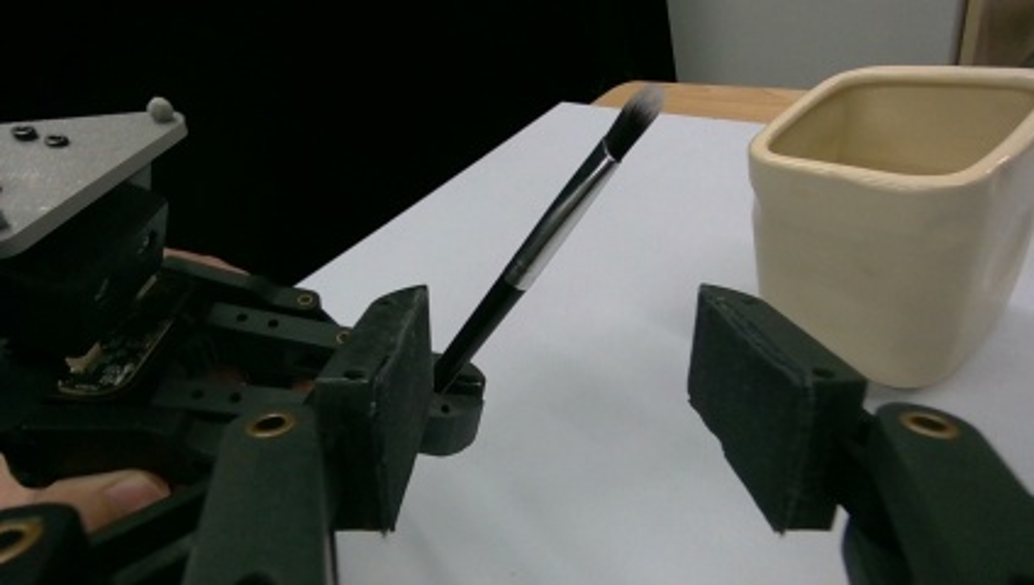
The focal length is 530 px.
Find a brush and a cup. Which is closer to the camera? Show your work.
Brush: at (640, 110), depth ≈ 10.1 cm
Cup: at (927, 164), depth ≈ 23.0 cm
Depths: 10.1 < 23.0
Answer: brush
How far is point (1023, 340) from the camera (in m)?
0.225
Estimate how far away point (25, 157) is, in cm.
12.2
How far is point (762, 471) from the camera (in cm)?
8.1
